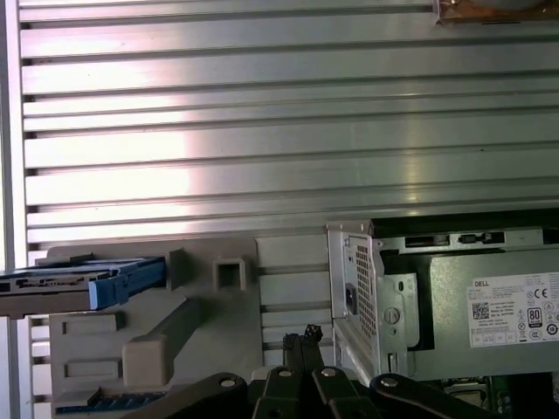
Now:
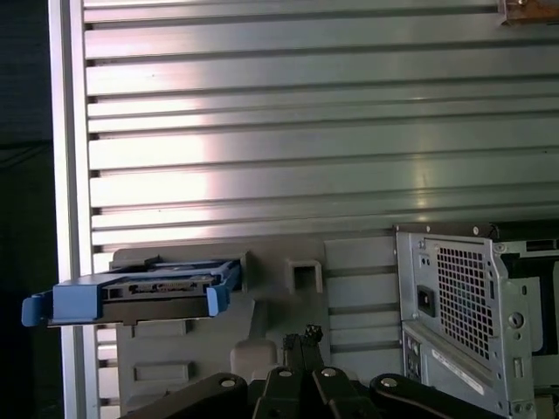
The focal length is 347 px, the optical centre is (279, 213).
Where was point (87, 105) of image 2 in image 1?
[23, 103]
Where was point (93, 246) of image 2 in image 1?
[28, 244]
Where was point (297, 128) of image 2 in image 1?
[231, 127]
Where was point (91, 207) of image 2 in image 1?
[26, 205]
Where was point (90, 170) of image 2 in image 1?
[26, 169]
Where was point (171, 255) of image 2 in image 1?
[105, 252]
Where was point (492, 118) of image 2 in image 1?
[427, 116]
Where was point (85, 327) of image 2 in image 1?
[19, 323]
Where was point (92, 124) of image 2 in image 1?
[28, 123]
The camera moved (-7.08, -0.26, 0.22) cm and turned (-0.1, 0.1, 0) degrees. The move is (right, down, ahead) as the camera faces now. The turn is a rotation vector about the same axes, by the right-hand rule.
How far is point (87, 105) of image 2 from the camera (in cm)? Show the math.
In image 1: (23, 103)
Lens distortion: small
Without the rotation = (23, 103) rotated by (0.1, -0.1, 0) degrees = (22, 102)
Parallax in x = 22 - 87 = -65 px
Pixels from centre = 22 - 279 = -257 px
Depth = (focal length * move right - pixels from centre * move ahead) / parallax = (347 * (-7.08) - (-257) * 0.22) / (-65) = (-2456.76 - (-56.54)) / (-65) = -2400.22 / (-65) = 36.9 cm
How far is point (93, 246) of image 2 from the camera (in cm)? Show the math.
In image 1: (28, 244)
Lens distortion: small
Without the rotation = (28, 244) rotated by (0.1, -0.1, 0) degrees = (27, 243)
Parallax in x = 27 - 93 = -66 px
Pixels from centre = 27 - 279 = -252 px
Depth = (focal length * move right - pixels from centre * move ahead) / parallax = (347 * (-7.08) - (-252) * 0.22) / (-66) = (-2456.76 - (-55.44)) / (-66) = -2401.32 / (-66) = 36.4 cm
